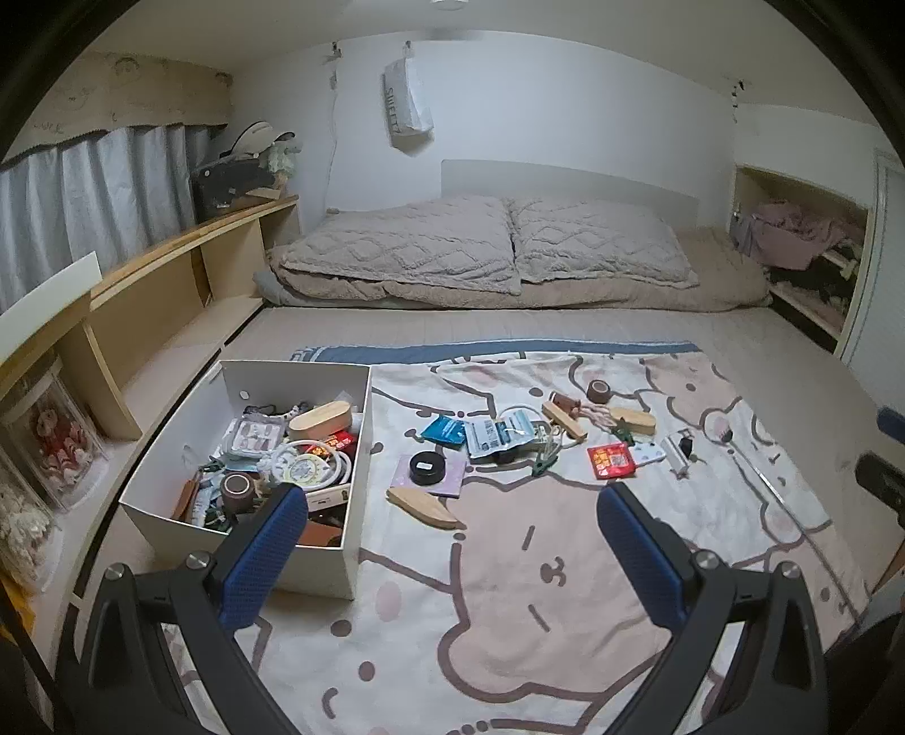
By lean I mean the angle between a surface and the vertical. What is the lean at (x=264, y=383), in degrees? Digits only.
3
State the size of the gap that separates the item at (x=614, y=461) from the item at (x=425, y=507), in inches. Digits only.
8
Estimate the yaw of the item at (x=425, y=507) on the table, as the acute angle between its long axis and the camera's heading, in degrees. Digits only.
54
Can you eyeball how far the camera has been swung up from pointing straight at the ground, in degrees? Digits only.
58
